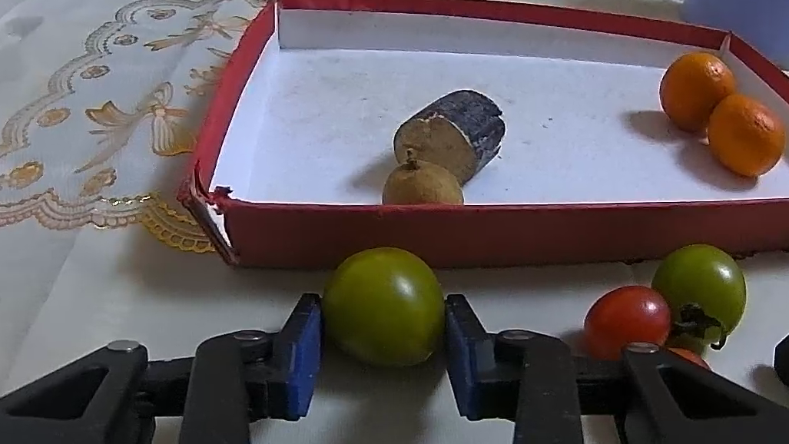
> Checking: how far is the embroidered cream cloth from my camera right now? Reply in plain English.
It's roughly 27.5 cm from the lens.
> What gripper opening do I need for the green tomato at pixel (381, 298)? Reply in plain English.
It measures about 3.1 cm.
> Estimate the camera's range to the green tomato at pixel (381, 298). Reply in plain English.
About 14.0 cm from the camera.
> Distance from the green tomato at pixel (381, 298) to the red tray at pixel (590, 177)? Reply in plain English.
~14.8 cm
